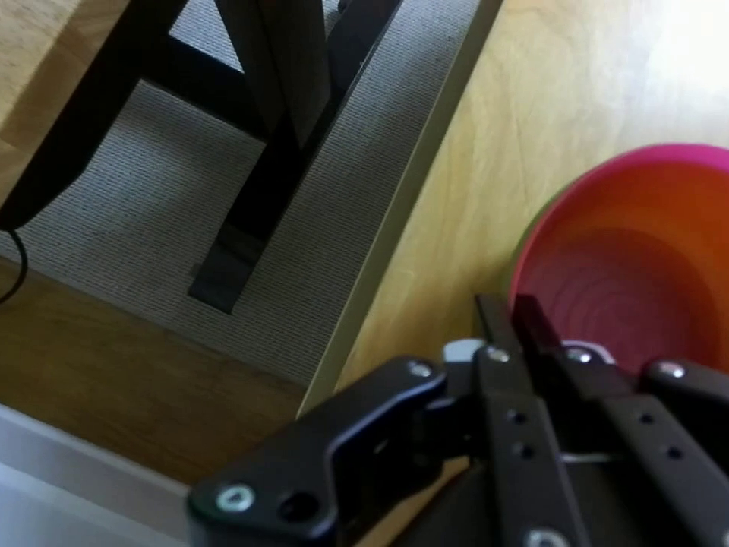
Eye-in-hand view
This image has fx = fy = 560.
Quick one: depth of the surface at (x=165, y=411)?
979 millimetres.
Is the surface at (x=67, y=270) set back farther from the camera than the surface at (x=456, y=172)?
Yes.
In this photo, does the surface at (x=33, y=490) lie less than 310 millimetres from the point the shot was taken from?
No.
